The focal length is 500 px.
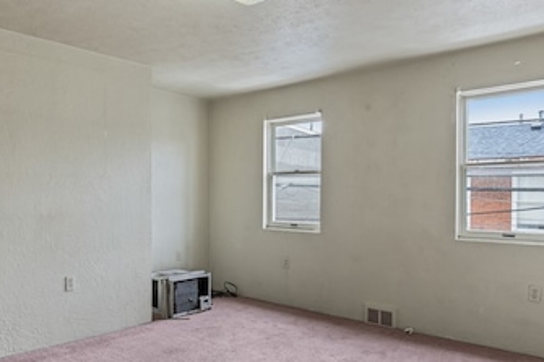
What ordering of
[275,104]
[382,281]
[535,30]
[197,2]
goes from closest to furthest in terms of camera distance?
1. [197,2]
2. [535,30]
3. [382,281]
4. [275,104]

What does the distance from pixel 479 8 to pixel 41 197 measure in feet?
11.1

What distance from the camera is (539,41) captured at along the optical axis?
12.9 feet

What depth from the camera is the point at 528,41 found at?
13.0 ft

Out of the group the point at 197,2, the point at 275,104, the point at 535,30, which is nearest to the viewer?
the point at 197,2

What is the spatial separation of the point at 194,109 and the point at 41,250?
110 inches

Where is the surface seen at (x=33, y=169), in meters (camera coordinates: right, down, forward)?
(-1.85, -0.09, 3.68)

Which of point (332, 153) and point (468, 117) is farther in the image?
point (332, 153)

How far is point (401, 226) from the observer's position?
15.0ft

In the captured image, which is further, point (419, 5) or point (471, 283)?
point (471, 283)

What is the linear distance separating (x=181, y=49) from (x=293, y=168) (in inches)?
77.8

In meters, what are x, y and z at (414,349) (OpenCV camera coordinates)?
(1.09, 1.31, 3.90)

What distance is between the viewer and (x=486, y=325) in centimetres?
407

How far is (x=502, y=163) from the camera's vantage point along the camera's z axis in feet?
13.4

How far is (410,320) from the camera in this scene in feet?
14.7

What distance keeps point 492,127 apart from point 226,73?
7.90 feet

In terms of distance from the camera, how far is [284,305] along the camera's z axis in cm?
535

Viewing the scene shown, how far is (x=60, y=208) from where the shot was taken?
12.7ft

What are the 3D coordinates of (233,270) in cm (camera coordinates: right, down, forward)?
(-48, 107, 587)

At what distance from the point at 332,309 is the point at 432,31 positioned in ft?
8.95

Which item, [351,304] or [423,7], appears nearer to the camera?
[423,7]

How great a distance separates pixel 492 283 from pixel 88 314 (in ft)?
10.8

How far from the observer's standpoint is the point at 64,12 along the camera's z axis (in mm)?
3225
